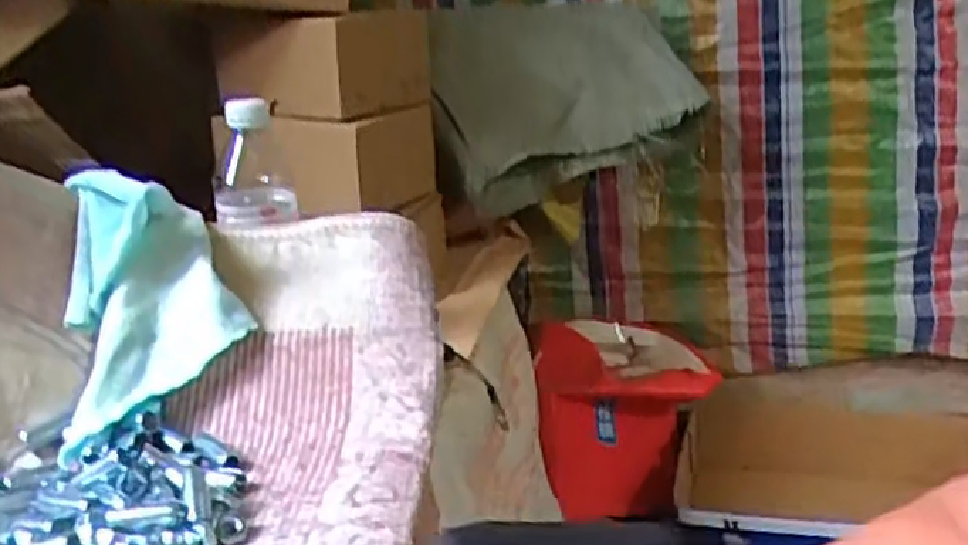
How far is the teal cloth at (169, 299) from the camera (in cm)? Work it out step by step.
Opposite edges: (81, 170), (74, 461)
Actual size ≈ 18.0 cm
Size in the image = sqrt((81 - 74)^2 + (461 - 170)^2) = 291 px
Focal length ≈ 930 px
Distance from the camera = focal length * actual size / size in the image = 930 * 18.0 / 291 = 57.5 cm
